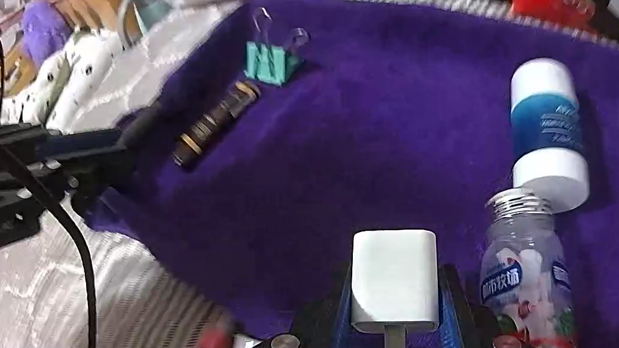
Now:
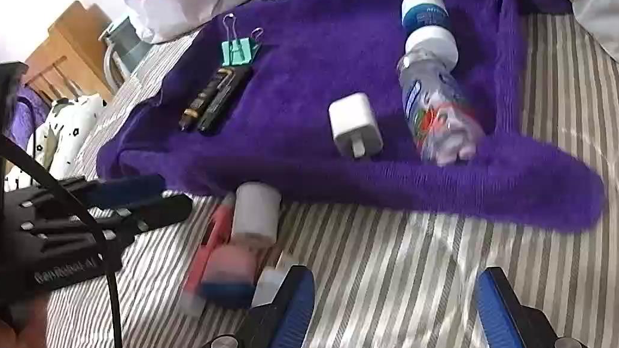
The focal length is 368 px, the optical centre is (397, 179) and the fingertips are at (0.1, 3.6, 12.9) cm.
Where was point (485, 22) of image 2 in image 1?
[618, 137]
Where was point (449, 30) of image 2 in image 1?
[582, 154]
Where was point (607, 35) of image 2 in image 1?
out of view
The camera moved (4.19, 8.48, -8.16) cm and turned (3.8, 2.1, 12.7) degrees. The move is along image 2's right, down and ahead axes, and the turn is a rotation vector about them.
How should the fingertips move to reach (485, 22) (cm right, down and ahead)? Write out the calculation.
In image 1: (618, 137)
Lens distortion: too large to triangulate
Estimated depth ≈ 27.1 cm
Right of the camera ≈ 7.1 cm
Down from the camera ≈ -12.6 cm
From the fingertips = (right, down, depth) - fingertips = (7.1, -12.6, 27.1) - (0.1, 3.6, 12.9) = (7.0, -16.2, 14.2) cm
Is that point where the fingertips would close? no
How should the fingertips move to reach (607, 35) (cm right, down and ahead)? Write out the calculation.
In image 1: out of view, so can't triangulate
Estimated depth ≈ 21.9 cm
Right of the camera ≈ 15.2 cm
Down from the camera ≈ -10.4 cm
From the fingertips = (right, down, depth) - fingertips = (15.2, -10.4, 21.9) - (0.1, 3.6, 12.9) = (15.1, -14.0, 9.0) cm
Is that point where the fingertips would close? no
